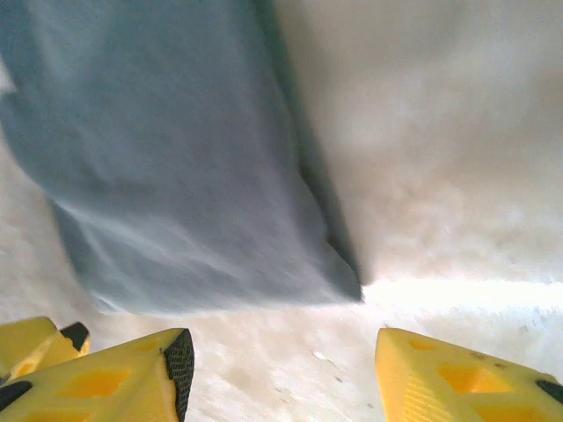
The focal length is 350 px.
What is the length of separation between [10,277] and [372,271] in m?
0.44

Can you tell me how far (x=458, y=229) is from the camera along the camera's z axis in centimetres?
13.7

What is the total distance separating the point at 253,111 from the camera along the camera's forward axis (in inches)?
5.81

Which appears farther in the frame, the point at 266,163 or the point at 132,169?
the point at 132,169

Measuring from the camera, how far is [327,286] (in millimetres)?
158

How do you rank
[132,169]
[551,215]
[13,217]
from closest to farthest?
[551,215] < [132,169] < [13,217]

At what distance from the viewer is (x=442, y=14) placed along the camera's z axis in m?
0.12

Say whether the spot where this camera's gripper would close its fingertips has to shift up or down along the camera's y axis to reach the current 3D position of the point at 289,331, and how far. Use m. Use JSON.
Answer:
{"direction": "down", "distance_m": 0.033}

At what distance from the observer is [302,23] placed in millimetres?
140

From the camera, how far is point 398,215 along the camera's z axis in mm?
147

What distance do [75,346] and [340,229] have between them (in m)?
0.23

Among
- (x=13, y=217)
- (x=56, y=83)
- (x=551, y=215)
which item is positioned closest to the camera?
(x=551, y=215)

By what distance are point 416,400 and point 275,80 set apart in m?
0.13

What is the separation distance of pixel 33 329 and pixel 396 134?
9.48 inches

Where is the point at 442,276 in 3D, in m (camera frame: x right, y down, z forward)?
(0.069, 0.026, 0.146)

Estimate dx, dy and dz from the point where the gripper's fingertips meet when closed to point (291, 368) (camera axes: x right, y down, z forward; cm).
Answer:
(0.6, 6.0, 11.9)

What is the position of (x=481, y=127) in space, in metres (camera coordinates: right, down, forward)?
(0.071, -0.031, 0.122)

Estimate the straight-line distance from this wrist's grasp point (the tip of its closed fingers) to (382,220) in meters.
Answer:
0.08

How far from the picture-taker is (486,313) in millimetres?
142

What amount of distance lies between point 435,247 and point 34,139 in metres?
0.26

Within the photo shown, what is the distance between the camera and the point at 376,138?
0.462 feet

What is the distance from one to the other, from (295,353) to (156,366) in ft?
0.49

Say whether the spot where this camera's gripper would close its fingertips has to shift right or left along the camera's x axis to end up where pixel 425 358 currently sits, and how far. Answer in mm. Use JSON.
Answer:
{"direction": "right", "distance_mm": 30}

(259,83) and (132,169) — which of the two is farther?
(132,169)

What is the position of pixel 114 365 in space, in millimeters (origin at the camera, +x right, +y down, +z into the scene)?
(-34, 31, 71)

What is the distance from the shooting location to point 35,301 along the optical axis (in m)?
0.39

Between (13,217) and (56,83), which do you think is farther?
(13,217)
